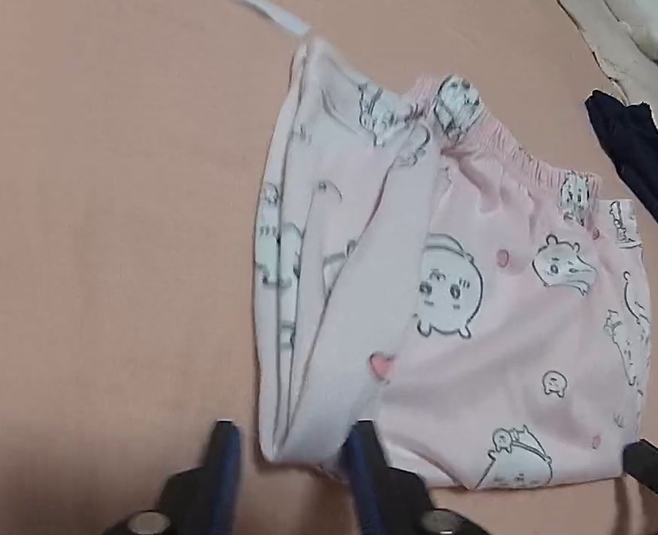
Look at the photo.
How much farther than the surface at (x=269, y=447) is the navy garment at (x=647, y=178) from the camera? [cm] Leave out the unit.
30.4
Depth check: which is nearer the camera, the surface at (x=26, y=424) or the surface at (x=207, y=268)?
surface at (x=26, y=424)
distance camera the surface at (x=312, y=385)
[cm] Leave out the unit.
12.6
Estimate the extra distance from the camera to the surface at (x=437, y=316) compared with the surface at (x=16, y=179). [cm] Leave out the unit.
4.0
